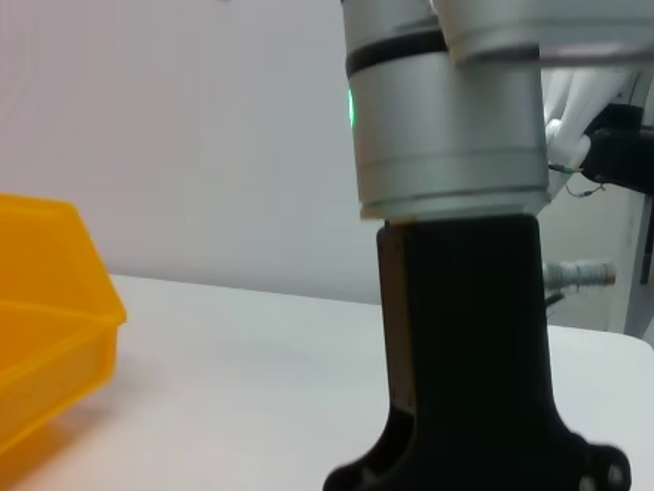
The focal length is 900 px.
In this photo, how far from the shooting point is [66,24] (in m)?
0.810

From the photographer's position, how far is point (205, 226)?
2.737 ft

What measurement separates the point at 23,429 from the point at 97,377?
72mm

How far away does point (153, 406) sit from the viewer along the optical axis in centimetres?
55.0

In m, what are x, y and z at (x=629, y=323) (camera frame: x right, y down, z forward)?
(0.715, 0.185, 2.121)

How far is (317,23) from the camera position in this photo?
0.786 m

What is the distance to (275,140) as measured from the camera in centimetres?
81.1

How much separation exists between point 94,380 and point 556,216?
222.0 cm

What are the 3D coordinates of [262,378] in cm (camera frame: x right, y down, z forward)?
(-4.3, 8.9, 60.6)

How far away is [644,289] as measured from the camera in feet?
6.839

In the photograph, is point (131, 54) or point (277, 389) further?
point (131, 54)

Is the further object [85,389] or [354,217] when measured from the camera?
[354,217]

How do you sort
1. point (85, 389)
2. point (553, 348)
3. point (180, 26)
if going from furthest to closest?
point (180, 26) > point (553, 348) > point (85, 389)

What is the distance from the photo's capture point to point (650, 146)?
1987mm

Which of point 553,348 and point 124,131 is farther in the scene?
point 124,131

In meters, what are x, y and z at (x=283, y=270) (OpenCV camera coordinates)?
(-0.040, 0.023, 0.834)

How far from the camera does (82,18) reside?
2.648 ft

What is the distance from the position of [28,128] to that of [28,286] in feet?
1.157

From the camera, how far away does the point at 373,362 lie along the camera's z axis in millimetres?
654

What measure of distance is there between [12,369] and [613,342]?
1.632ft

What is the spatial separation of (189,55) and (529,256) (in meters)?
0.644

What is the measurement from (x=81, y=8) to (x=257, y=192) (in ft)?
0.723

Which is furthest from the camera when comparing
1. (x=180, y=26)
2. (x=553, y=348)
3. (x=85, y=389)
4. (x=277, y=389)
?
(x=180, y=26)
